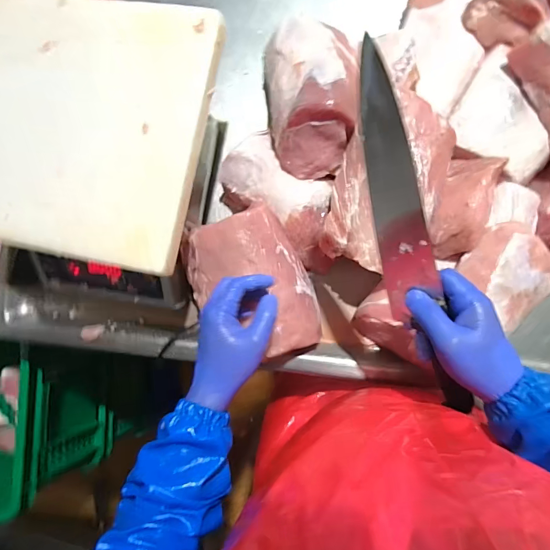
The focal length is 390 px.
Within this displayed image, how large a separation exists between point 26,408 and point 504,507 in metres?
0.76

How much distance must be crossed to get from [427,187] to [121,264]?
36.2 centimetres

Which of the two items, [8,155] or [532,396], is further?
[8,155]

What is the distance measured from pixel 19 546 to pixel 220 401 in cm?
142.3

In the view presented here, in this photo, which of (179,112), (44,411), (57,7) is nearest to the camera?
(179,112)

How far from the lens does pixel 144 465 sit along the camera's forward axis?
367 millimetres

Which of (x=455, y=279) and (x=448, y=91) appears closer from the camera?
(x=455, y=279)

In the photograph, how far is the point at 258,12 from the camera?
23.65 inches

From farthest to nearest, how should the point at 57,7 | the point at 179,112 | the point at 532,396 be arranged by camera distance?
the point at 57,7 → the point at 179,112 → the point at 532,396

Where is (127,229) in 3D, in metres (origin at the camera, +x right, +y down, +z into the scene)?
(-0.168, -0.050, 0.454)

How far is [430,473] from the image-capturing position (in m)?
0.24

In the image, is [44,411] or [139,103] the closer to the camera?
[139,103]

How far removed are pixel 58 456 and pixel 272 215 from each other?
0.70 m

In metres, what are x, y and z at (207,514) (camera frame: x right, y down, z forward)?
(-0.065, 0.231, 0.357)

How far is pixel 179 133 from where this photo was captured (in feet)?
1.47

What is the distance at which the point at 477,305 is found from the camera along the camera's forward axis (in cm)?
34.0

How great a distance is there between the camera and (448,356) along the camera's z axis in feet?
1.08

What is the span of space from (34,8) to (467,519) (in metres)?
0.68

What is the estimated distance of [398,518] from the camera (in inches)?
8.16

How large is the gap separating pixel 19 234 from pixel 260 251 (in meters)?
0.28

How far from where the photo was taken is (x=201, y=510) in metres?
0.35

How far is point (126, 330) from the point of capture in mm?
575

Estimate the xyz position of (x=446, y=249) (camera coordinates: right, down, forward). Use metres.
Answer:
(0.206, -0.028, 0.462)
